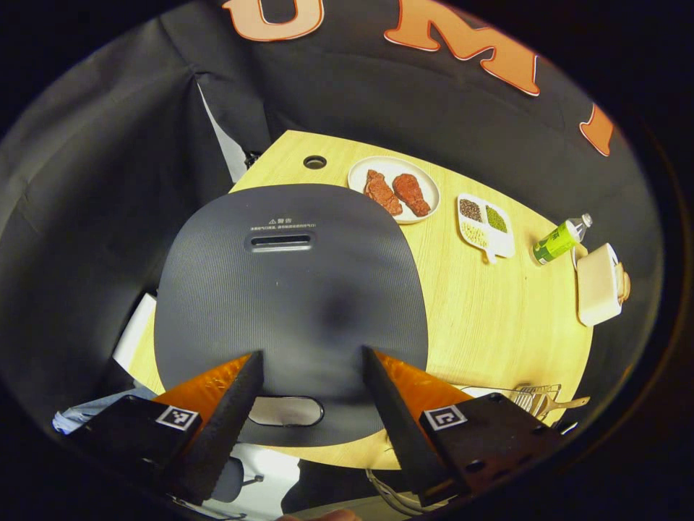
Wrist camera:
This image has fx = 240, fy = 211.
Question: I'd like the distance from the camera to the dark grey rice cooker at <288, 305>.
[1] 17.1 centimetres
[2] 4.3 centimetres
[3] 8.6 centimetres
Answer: 1

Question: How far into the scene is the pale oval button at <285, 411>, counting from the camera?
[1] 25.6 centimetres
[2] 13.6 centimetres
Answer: 2

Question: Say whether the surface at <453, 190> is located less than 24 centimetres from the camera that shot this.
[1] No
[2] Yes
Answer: 1

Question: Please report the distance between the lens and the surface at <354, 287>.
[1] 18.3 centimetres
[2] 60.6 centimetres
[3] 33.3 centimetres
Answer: 1

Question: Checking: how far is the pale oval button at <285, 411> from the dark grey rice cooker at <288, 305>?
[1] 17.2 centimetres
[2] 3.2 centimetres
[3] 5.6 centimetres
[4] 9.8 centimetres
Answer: 4

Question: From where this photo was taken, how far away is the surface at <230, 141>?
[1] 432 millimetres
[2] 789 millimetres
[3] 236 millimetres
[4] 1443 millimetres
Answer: 2

